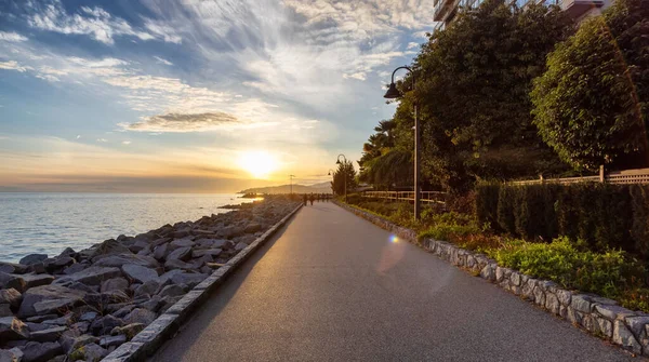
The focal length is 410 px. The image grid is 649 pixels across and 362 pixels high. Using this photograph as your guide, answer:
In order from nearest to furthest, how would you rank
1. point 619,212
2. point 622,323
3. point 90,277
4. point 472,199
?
point 622,323 → point 619,212 → point 90,277 → point 472,199

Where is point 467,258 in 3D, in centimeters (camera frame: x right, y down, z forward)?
(295, 160, 850)

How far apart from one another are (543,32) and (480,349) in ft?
60.7

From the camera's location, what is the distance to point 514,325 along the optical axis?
4988 millimetres

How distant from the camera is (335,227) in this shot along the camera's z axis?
64.0ft

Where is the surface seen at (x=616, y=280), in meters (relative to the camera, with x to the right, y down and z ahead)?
(3.92, 1.34, 5.55)

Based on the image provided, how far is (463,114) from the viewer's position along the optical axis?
62.8ft

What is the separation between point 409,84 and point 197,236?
1381 centimetres

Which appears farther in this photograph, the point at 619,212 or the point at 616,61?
the point at 616,61

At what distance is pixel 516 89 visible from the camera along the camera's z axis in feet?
58.5

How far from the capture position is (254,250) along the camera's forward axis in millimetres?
11719

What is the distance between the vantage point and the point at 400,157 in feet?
122

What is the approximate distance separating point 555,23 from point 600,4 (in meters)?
8.49

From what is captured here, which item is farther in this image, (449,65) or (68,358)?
(449,65)

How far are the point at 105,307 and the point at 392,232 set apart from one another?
11411mm

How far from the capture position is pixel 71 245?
891 inches

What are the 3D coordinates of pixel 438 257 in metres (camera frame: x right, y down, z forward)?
(2.80, 1.88, 10.12)

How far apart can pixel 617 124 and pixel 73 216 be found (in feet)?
174

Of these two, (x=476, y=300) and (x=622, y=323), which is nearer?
(x=622, y=323)

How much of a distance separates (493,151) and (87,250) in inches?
688

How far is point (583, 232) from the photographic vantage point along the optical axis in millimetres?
8125

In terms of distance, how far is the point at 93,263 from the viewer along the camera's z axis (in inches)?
488

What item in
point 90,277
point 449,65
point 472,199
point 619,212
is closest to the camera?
point 619,212
